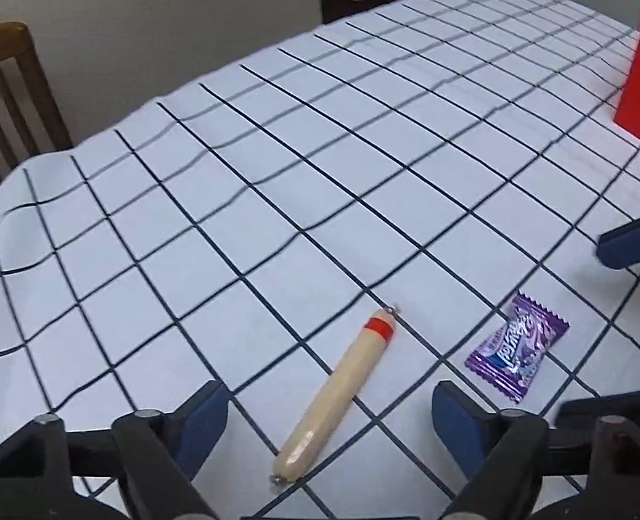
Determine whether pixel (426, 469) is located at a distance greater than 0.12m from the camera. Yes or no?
yes
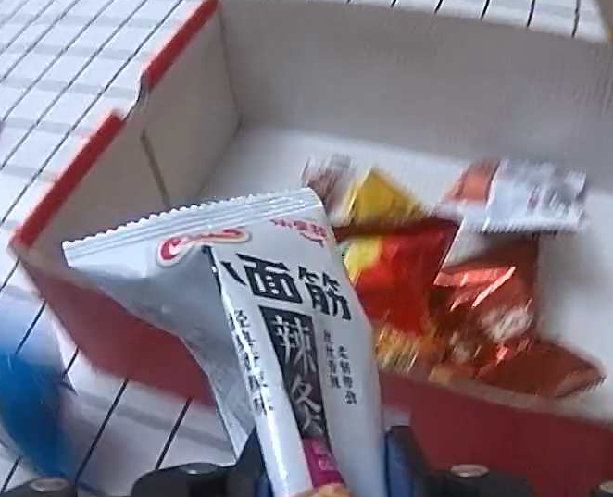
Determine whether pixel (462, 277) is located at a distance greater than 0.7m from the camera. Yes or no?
no
